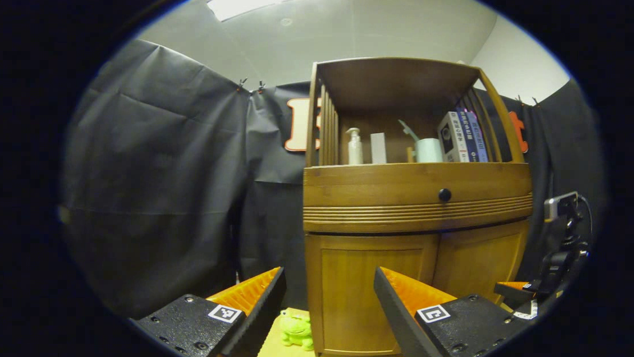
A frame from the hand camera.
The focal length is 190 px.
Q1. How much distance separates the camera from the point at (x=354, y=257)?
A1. 309 mm

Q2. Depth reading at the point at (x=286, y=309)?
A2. 718 mm

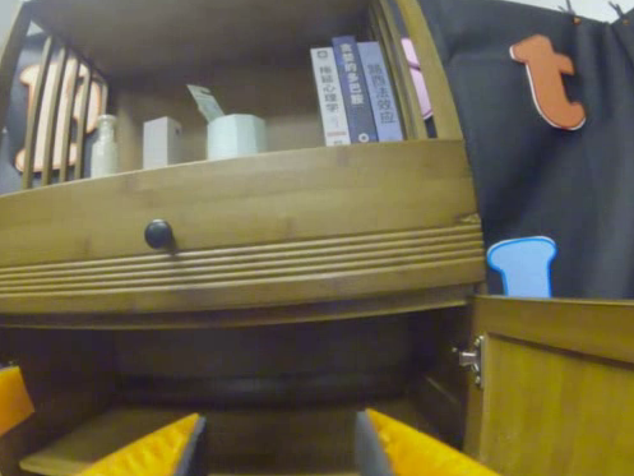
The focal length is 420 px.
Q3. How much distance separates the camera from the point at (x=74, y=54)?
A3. 594 mm

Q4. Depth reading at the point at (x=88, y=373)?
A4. 501 mm

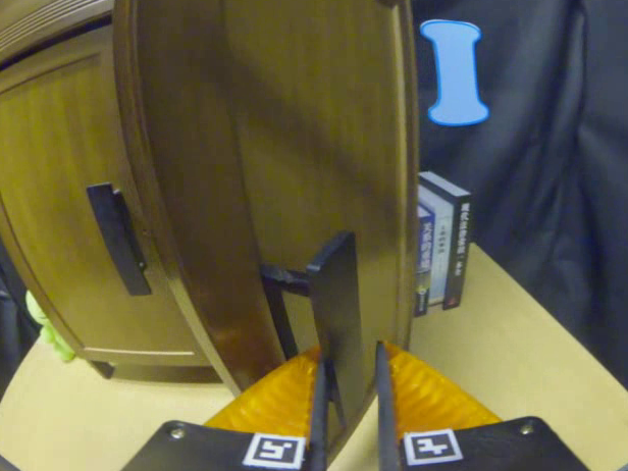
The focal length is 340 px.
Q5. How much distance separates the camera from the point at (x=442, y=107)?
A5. 659 mm

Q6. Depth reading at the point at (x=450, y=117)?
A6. 669 mm

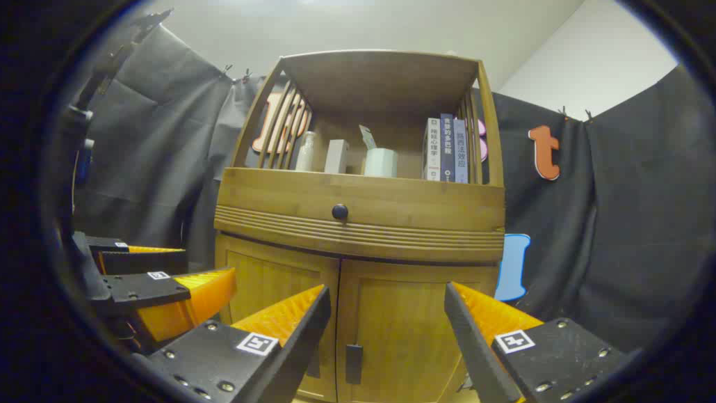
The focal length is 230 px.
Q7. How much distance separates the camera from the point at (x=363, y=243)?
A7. 320 mm

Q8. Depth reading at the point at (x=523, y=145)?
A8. 765 mm

